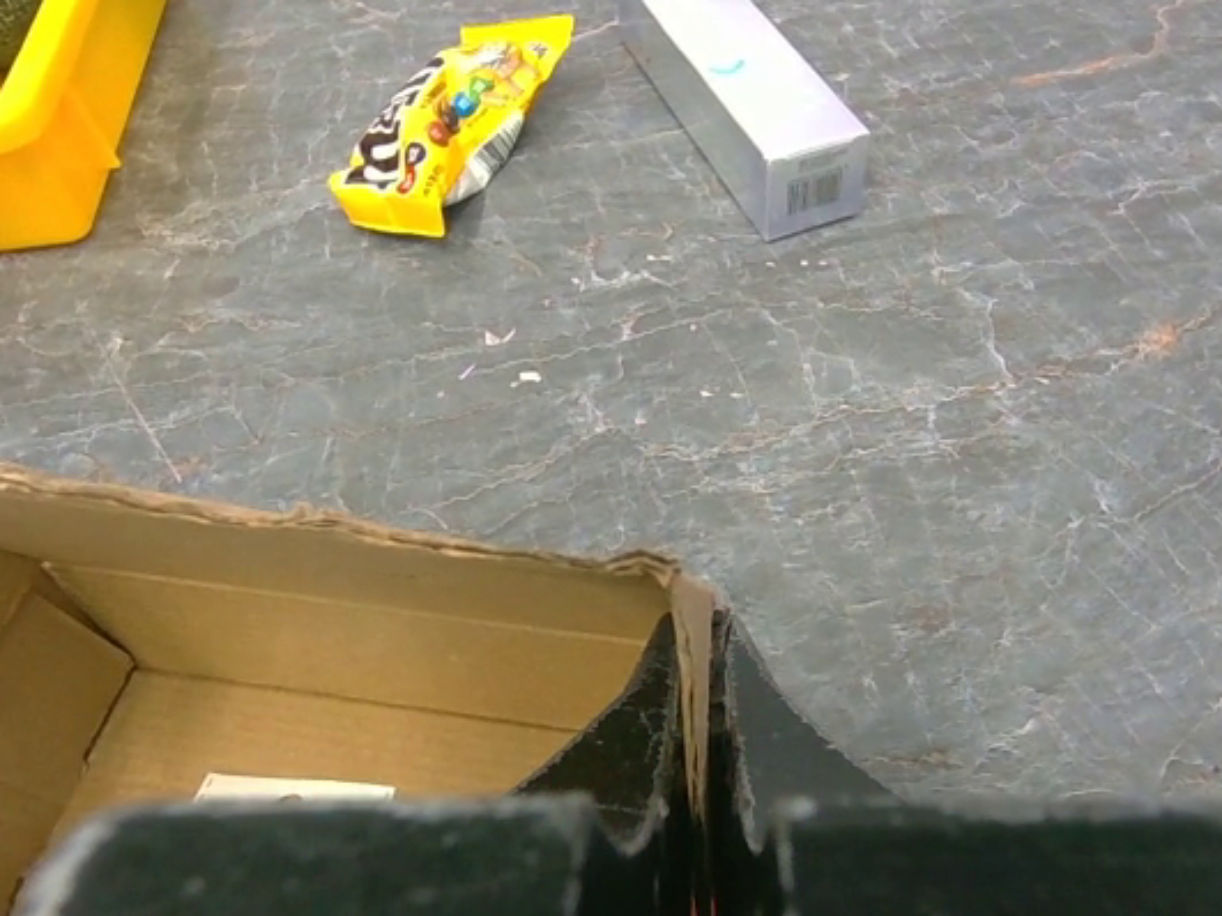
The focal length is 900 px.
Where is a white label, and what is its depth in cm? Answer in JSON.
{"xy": [219, 783], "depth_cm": 24.2}
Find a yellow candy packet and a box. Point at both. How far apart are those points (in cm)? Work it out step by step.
Yellow candy packet: at (433, 148), depth ~ 35.1 cm
Box: at (772, 127), depth ~ 34.0 cm
Difference in the image plane ~ 13.2 cm
Depth difference = 35.1 - 34.0 = 1.1 cm
Distance = sqrt(difference in the image plane**2 + depth difference**2) = sqrt(13.2**2 + 1.1**2) = 13.2 cm
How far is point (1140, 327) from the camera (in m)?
0.332
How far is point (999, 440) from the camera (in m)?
0.305
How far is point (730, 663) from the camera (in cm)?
12.1
